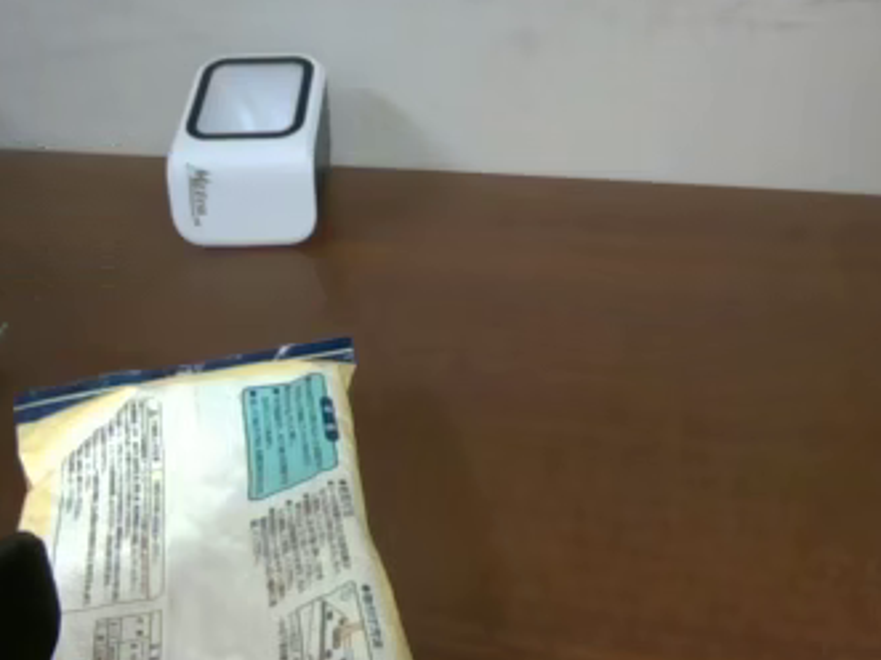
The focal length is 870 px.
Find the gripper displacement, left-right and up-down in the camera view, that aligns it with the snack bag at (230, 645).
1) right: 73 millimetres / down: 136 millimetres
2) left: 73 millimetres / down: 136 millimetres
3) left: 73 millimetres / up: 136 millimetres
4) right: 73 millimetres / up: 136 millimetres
2)
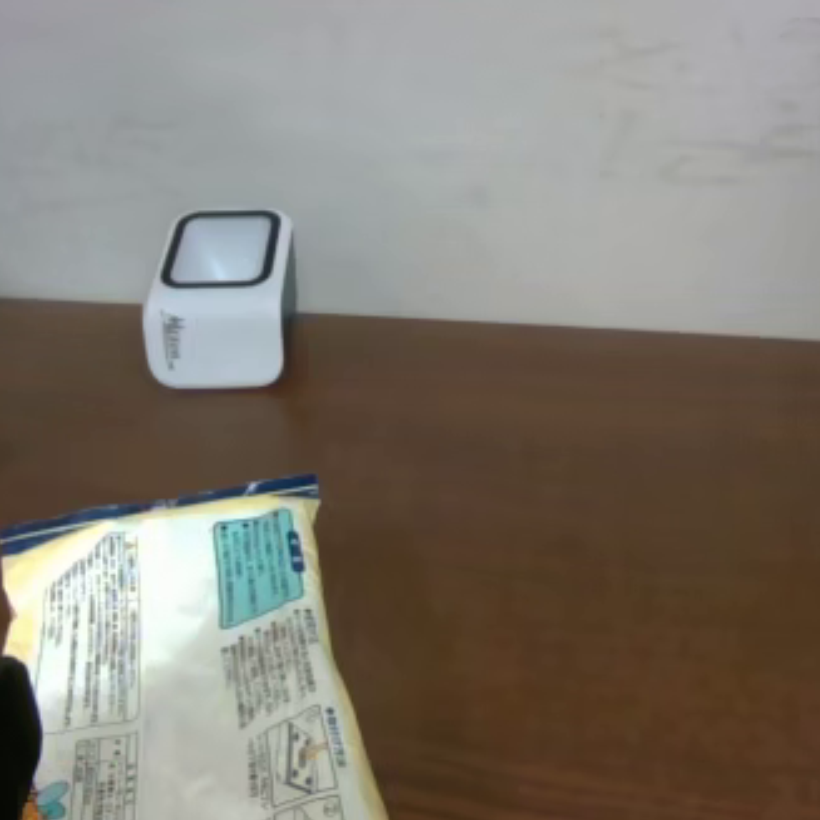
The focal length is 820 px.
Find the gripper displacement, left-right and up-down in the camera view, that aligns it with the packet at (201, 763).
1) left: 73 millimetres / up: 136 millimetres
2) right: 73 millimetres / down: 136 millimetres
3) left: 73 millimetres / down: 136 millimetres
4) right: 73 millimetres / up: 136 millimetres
3)
